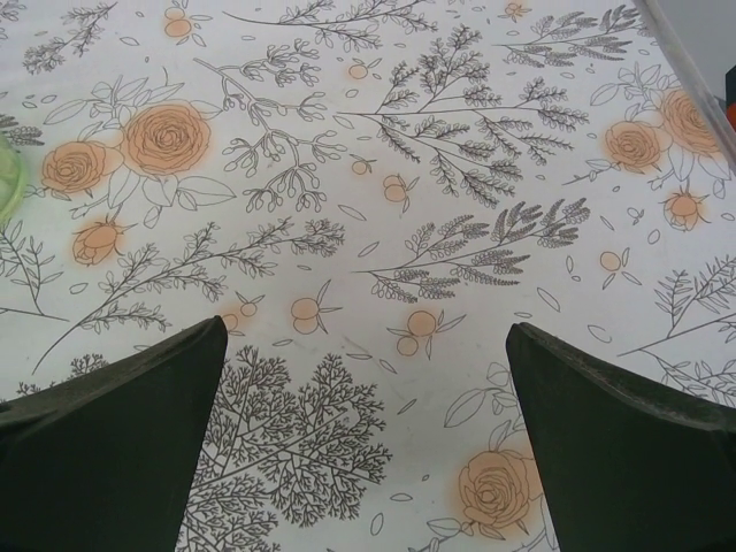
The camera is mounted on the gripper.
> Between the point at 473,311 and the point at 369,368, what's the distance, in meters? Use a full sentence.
The straight-line distance between the point at 473,311 and the point at 369,368 is 0.049 m.
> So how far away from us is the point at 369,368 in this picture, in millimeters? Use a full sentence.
The range from the camera to the point at 369,368 is 178 mm.
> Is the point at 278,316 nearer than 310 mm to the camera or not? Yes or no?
Yes
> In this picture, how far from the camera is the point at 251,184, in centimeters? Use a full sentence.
The point at 251,184 is at a depth of 20.1 cm.
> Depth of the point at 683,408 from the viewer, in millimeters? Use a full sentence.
The point at 683,408 appears at a camera distance of 78 mm.
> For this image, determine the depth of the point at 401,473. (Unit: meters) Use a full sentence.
Seen from the camera, the point at 401,473 lies at a depth of 0.166 m.
